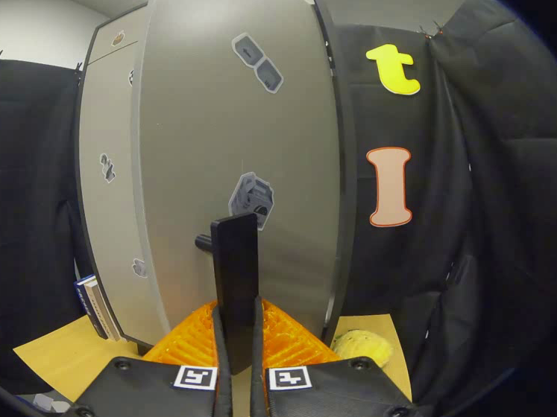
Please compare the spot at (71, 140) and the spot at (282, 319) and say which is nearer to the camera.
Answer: the spot at (282, 319)
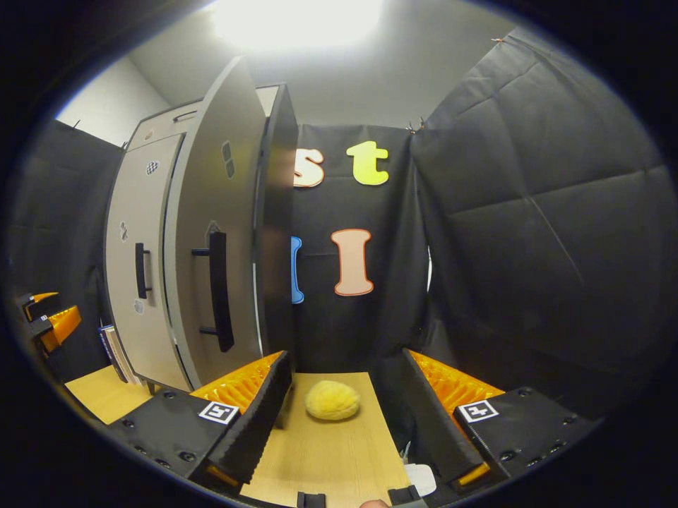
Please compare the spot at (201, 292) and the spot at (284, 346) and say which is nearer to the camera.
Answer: the spot at (201, 292)
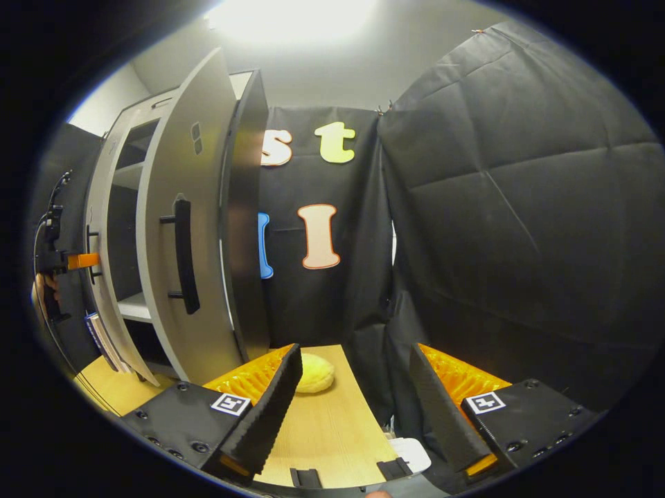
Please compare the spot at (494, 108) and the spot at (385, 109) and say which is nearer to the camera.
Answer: the spot at (494, 108)
